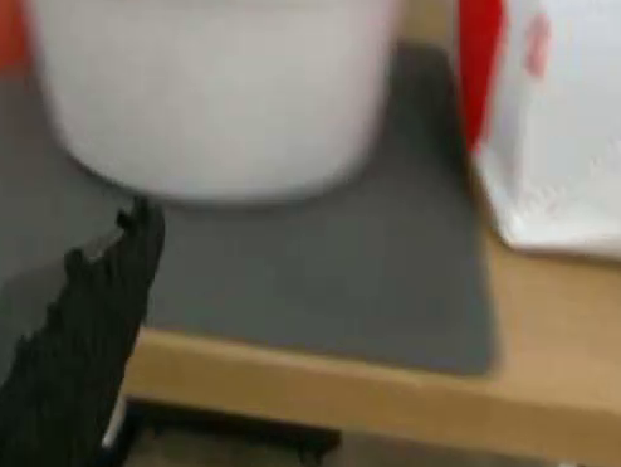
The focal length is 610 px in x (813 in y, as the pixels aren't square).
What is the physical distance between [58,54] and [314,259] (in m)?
0.143

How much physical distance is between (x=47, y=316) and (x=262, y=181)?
8.65 inches

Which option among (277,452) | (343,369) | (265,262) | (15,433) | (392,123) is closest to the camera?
(15,433)

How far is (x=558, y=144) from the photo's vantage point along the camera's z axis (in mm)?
280

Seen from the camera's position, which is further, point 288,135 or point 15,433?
point 288,135

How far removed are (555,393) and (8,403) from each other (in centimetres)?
20.3

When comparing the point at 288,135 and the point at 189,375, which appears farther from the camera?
the point at 288,135

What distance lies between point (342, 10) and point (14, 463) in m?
0.232

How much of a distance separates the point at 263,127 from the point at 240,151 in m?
0.014

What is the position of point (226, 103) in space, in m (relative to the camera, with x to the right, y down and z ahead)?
(-0.038, -0.045, 0.287)

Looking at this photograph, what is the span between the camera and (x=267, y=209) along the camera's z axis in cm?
33.0

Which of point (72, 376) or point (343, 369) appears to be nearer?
point (72, 376)

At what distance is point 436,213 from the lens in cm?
34.0

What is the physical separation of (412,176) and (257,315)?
15.5cm

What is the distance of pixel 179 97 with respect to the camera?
0.937ft

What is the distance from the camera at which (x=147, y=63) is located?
0.280 metres

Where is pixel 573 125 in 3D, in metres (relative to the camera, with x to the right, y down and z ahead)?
(0.124, -0.038, 0.275)

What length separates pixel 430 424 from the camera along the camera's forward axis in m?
0.235

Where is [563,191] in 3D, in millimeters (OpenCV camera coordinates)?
(123, -15, 285)

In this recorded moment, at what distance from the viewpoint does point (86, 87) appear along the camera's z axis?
0.298 meters

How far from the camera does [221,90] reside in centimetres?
28.4

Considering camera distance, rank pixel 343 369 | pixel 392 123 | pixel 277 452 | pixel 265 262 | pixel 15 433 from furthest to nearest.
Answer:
pixel 277 452, pixel 392 123, pixel 265 262, pixel 343 369, pixel 15 433

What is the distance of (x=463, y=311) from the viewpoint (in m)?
0.271
